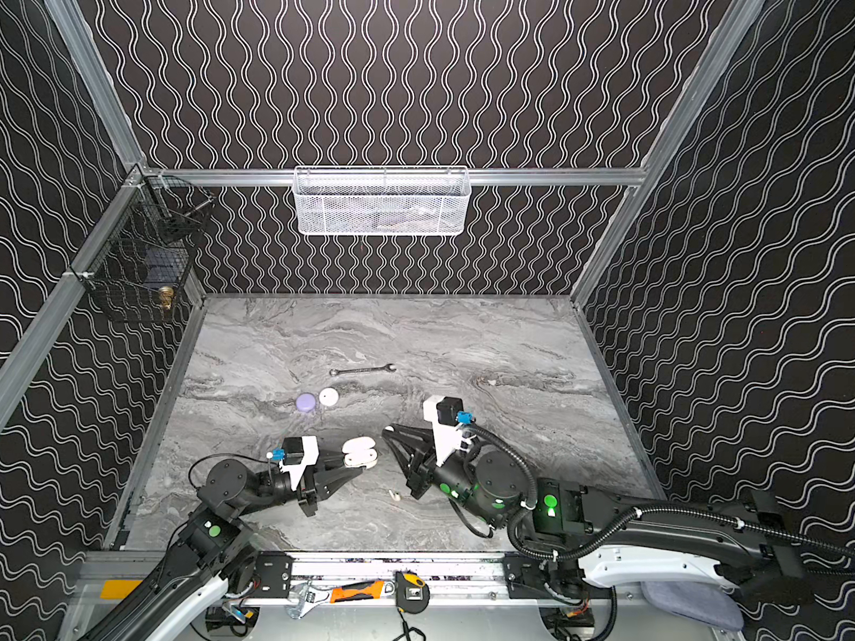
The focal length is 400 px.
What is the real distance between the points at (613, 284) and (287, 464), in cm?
100.0
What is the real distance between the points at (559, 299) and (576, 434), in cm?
46.0
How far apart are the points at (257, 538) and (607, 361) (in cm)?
101.8
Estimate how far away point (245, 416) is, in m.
0.975
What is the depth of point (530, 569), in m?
0.764
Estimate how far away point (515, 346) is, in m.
1.113
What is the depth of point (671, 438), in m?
0.881
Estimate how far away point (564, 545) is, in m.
0.492
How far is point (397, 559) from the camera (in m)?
0.792
